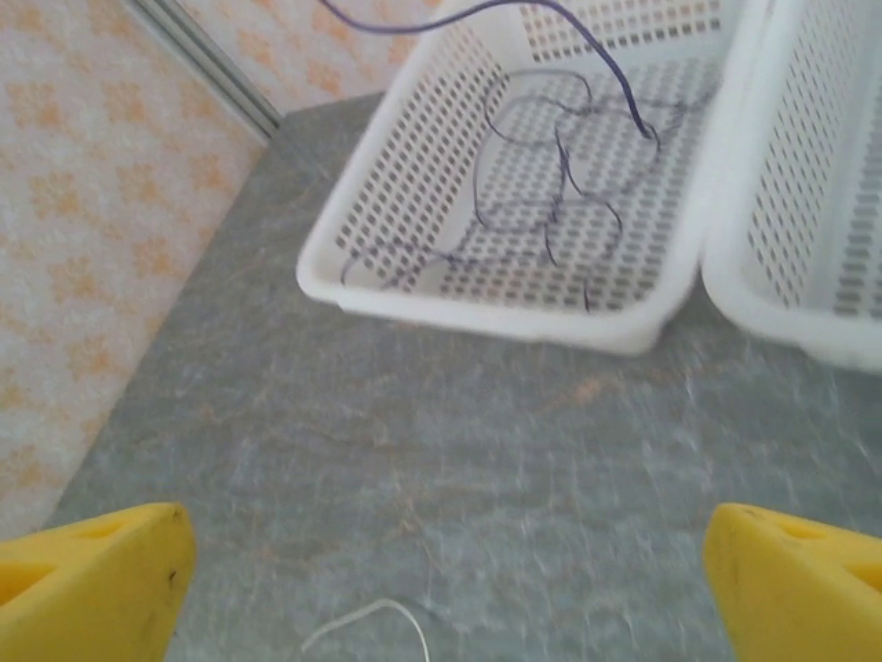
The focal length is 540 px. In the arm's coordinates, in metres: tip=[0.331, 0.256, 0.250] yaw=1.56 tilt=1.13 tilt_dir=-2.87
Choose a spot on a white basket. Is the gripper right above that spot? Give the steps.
White basket: pixel (791, 269)
Going straight down, the gripper lands at: (683, 633)
Gap right in the picture ≈ 0.098 m
Gap up in the picture ≈ 0.159 m
Picture right, in the arm's axes = (cos(yaw), sin(yaw)) = (cos(1.56), sin(1.56)) = (0.011, 1.000)
Picture up, in the arm's axes = (-sin(yaw), cos(yaw)) = (-1.000, 0.011)
Move = gap right × picture right + gap up × picture up = 0.098 × (0.011, 1.000) + 0.159 × (-1.000, 0.011) = (-0.158, 0.100) m
Goal = tip + move = (0.331, 0.256) + (-0.158, 0.100) = (0.173, 0.356) m
Distance to move = √((-0.158)² + 0.100²) = 0.187 m
Lined up (within 0.02 m)? 0.187 ≥ 0.02, so no
